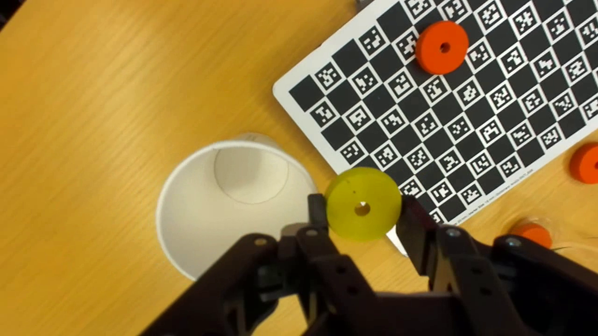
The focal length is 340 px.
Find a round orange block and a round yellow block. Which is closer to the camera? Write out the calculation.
Round orange block: at (443, 42), depth ≈ 24.6 cm
Round yellow block: at (362, 195), depth ≈ 15.9 cm
Depths: 15.9 < 24.6
Closer to the camera: round yellow block
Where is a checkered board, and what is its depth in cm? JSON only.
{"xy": [459, 131], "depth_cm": 27.9}
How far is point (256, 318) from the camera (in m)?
0.11
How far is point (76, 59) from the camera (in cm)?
25.5
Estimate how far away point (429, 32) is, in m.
0.24
